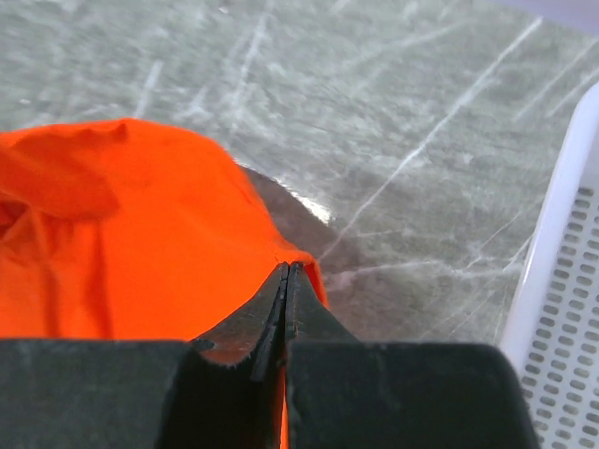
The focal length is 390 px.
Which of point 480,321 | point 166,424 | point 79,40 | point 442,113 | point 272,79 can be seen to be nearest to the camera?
point 166,424

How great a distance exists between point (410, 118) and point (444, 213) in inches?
3.43

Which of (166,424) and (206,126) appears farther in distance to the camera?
(206,126)

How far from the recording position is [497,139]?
32.0 cm

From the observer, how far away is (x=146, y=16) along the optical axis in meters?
0.41

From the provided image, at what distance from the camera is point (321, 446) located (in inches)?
1.13

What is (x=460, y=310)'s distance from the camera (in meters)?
0.31

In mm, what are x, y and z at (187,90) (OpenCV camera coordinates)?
(-113, -134, 393)

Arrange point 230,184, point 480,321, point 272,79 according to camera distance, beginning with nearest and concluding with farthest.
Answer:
point 230,184 → point 480,321 → point 272,79

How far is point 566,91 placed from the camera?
311mm

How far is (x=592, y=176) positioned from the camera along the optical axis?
0.952 feet

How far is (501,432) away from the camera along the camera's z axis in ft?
0.10

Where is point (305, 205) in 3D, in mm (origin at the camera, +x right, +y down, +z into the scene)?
(5, -17, 353)

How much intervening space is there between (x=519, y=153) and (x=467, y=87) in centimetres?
7.0

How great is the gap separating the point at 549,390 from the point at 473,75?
0.848ft

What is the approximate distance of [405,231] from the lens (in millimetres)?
330

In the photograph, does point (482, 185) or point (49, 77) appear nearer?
point (482, 185)

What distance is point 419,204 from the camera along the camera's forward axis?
33.0 cm

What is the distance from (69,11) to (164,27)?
0.416ft

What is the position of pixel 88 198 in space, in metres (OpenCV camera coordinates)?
(-0.190, -0.024, 0.352)

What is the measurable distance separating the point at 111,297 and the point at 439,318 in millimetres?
284

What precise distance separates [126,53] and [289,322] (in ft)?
1.39
